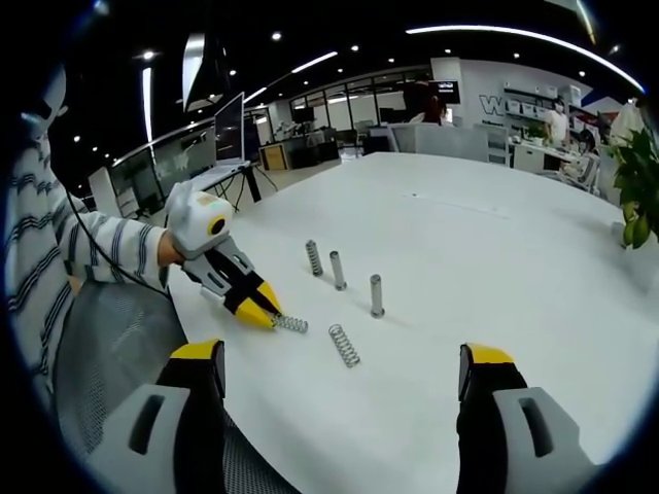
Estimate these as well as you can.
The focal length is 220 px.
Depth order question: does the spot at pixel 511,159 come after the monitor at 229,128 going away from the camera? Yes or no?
yes
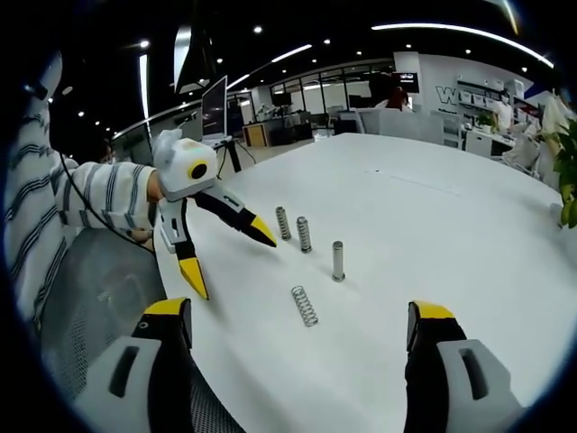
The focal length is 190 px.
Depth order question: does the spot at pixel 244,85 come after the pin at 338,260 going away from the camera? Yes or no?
yes
